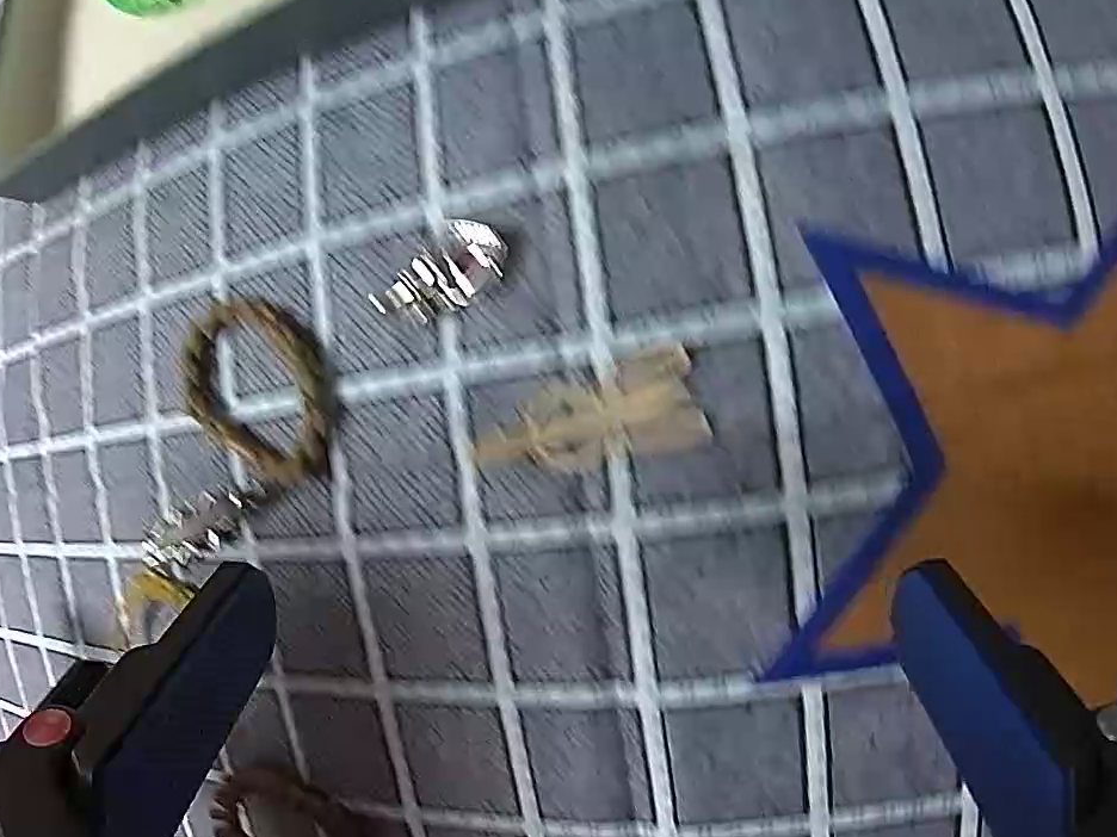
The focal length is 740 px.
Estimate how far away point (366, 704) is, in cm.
18.7
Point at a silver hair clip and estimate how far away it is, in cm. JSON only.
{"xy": [437, 281], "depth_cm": 18.0}
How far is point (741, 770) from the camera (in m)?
0.156
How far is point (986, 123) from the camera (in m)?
0.143
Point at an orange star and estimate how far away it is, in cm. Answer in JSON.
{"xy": [1087, 470], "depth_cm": 13.5}
